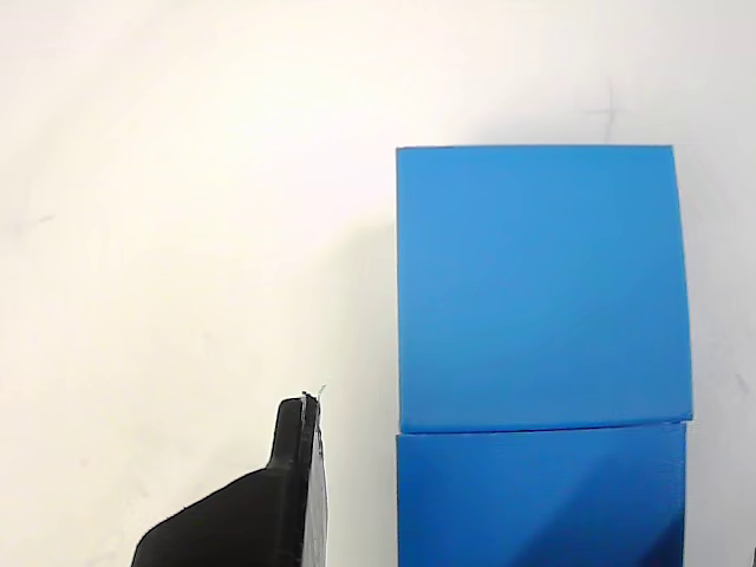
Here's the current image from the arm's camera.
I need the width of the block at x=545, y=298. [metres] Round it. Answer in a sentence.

The breadth of the block at x=545, y=298 is about 0.05 m.

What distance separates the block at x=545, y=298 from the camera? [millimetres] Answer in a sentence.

Measured from the camera, the block at x=545, y=298 is 144 mm away.

